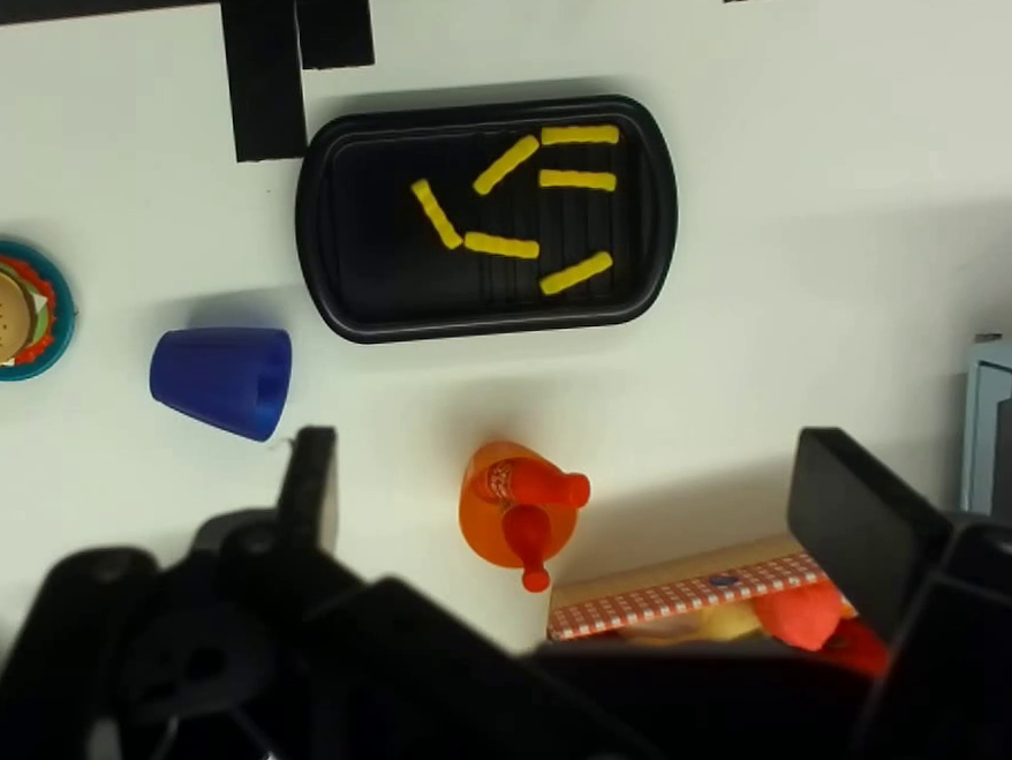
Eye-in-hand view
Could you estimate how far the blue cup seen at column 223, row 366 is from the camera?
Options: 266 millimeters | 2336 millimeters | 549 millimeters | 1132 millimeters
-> 549 millimeters
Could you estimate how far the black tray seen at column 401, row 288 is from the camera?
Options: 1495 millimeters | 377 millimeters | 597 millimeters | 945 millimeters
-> 597 millimeters
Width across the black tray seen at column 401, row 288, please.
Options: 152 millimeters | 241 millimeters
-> 152 millimeters
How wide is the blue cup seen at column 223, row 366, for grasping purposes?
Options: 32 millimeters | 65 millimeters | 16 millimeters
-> 65 millimeters
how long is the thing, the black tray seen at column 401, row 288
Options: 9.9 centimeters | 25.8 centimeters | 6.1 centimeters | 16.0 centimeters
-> 25.8 centimeters
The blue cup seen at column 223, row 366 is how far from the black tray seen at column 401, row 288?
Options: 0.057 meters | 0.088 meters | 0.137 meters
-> 0.137 meters
